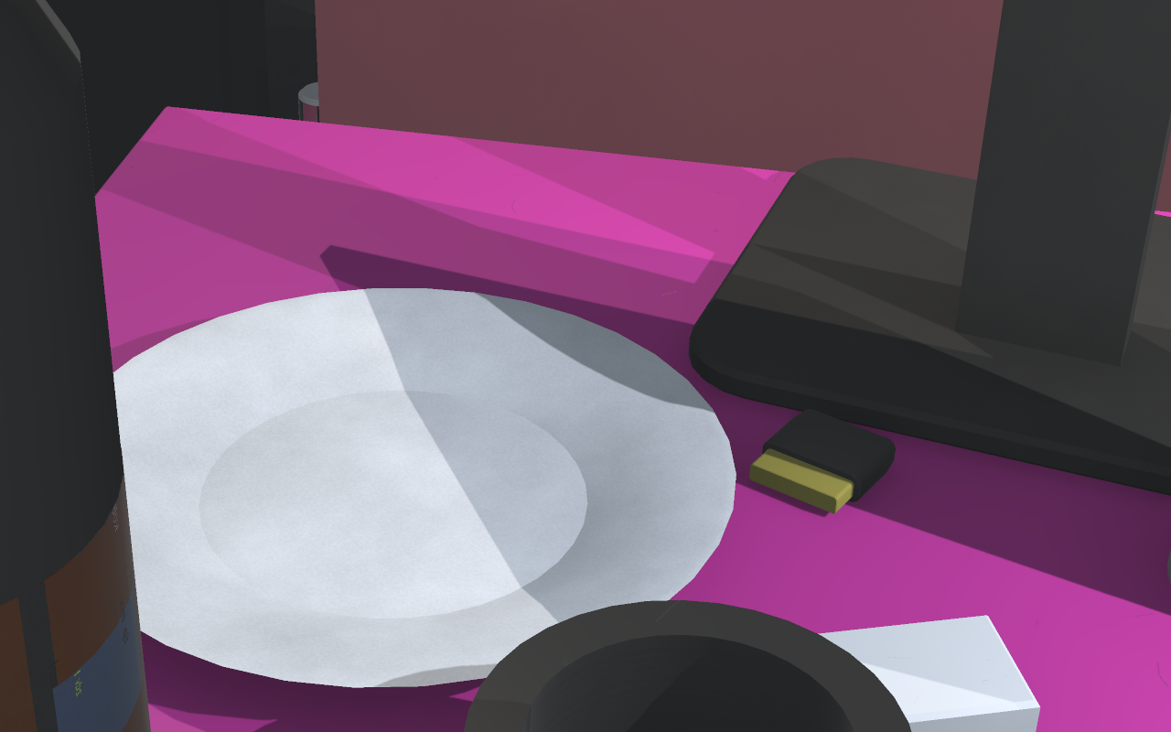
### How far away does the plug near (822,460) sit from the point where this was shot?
Approx. 63.9 cm.

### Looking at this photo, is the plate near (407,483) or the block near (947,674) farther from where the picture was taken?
The plate.

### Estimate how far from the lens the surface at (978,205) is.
Approx. 68.0 cm.

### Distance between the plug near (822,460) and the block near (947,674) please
Approx. 11.5 cm.

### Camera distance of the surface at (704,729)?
Approx. 52.4 cm.

